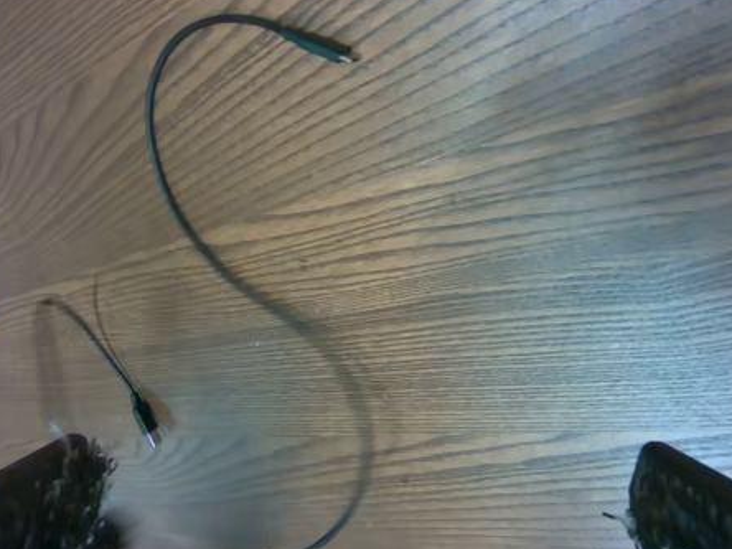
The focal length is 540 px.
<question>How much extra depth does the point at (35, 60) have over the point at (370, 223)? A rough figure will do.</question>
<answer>0.07 metres</answer>
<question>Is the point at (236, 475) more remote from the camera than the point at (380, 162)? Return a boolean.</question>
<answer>true</answer>
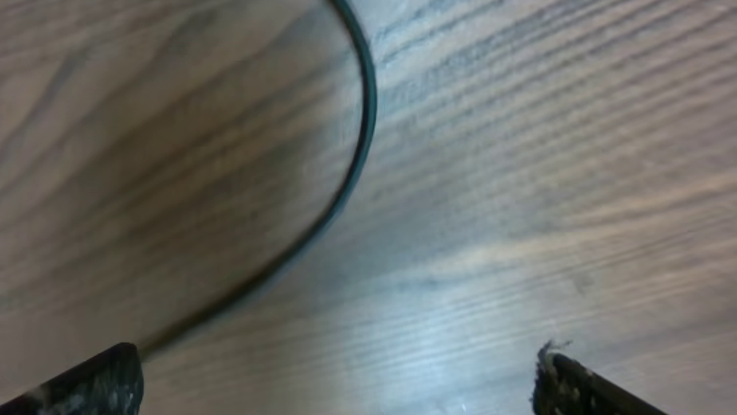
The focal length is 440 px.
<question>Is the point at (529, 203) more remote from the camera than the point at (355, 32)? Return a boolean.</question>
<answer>true</answer>
